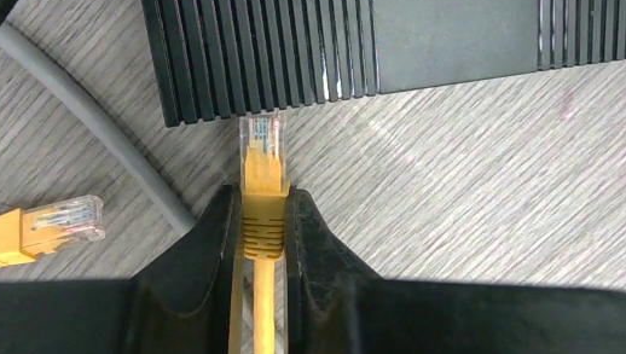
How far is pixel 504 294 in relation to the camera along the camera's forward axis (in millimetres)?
36

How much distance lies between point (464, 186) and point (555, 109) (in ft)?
0.114

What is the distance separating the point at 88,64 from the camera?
0.443 ft

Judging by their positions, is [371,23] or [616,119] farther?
[616,119]

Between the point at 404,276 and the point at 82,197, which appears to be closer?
the point at 82,197

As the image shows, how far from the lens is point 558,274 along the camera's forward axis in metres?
0.178

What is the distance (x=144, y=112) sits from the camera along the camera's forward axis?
0.464 ft

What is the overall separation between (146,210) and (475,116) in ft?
0.329

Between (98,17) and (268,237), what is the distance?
2.89 inches

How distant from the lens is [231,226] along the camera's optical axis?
112 millimetres

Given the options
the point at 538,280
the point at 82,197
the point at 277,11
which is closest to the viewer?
the point at 277,11

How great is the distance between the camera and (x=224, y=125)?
0.479 ft

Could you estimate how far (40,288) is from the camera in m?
0.034

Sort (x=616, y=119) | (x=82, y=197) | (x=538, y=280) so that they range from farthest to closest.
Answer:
(x=538, y=280)
(x=616, y=119)
(x=82, y=197)

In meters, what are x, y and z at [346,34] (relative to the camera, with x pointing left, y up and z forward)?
(-0.007, 0.032, 0.117)

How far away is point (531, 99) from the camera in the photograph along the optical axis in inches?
6.17

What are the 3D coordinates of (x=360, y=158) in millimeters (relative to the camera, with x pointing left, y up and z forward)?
(-14, 6, 155)

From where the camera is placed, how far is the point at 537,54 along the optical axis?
124mm

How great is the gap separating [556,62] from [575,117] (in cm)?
4.2

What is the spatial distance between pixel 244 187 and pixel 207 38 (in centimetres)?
4.2

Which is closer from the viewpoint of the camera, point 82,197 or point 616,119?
point 82,197

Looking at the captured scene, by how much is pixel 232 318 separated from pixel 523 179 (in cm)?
10.9

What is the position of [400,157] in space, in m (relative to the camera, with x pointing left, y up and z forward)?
(-0.025, 0.006, 0.157)
